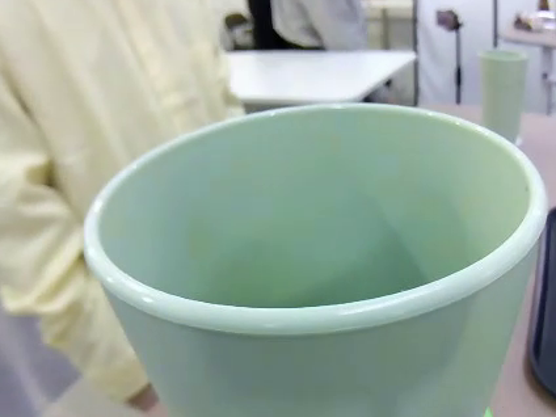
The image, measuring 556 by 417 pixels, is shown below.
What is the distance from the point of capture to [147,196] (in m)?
0.099

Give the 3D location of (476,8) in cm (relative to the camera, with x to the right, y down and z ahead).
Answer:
(110.9, -115.7, 240.6)

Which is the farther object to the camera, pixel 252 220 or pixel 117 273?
pixel 252 220

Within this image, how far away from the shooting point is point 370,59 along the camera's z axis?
1446 mm

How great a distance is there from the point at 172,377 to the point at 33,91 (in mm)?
498

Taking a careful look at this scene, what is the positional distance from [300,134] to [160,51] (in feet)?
1.749

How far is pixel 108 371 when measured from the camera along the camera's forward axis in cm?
58.8

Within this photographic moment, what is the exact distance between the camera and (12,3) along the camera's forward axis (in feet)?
1.411

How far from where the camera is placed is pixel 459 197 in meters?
0.102

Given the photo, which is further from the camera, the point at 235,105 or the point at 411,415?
the point at 235,105

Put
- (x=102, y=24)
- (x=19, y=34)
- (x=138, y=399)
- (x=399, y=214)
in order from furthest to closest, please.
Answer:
(x=138, y=399)
(x=102, y=24)
(x=19, y=34)
(x=399, y=214)

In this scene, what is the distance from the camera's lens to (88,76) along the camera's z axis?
1.662ft

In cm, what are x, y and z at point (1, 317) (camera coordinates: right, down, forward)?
(-126.7, 47.4, 189.9)

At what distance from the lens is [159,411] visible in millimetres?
383

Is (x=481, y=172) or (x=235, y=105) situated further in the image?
(x=235, y=105)

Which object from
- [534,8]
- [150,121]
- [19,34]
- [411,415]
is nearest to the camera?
[411,415]

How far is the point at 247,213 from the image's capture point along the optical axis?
0.396 ft

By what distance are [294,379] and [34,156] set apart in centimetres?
51.4

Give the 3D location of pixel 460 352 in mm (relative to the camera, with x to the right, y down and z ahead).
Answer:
(26, 20, 62)

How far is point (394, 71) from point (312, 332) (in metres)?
1.356

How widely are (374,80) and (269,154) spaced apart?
46.43 inches

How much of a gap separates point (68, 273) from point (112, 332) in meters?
0.099

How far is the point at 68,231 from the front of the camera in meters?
0.526
